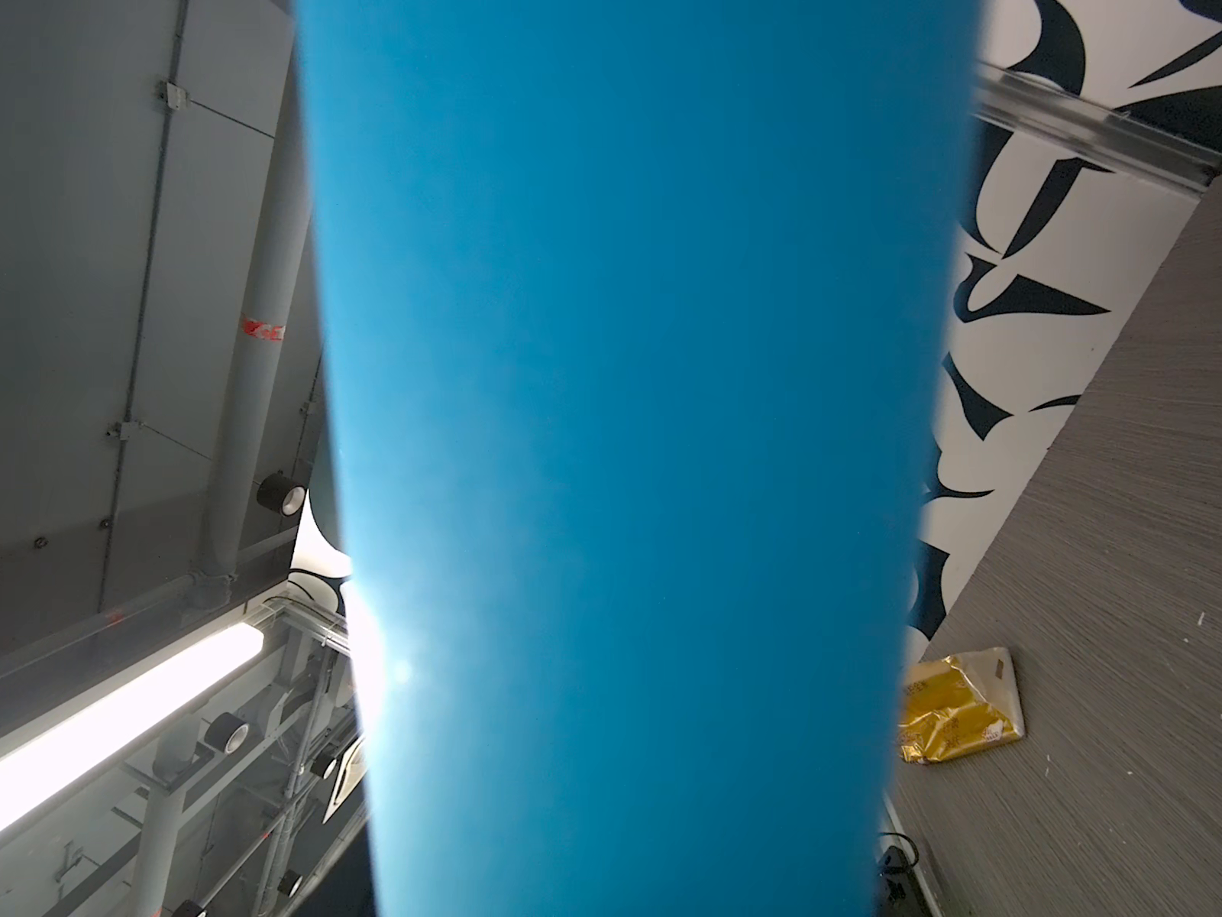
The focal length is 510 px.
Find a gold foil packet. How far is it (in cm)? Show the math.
Location: (964, 711)
Opposite edges: (946, 657), (965, 753)
Size in pixels = √((965 - 946)² + (753 - 657)²) = 98 px
Real size ≈ 9.6 cm
Depth = focal length × real size / size in pixels = 510 × 9.6 / 98 = 50.0 cm
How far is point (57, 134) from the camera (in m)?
1.85
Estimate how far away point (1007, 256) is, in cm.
61.6
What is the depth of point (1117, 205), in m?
0.58
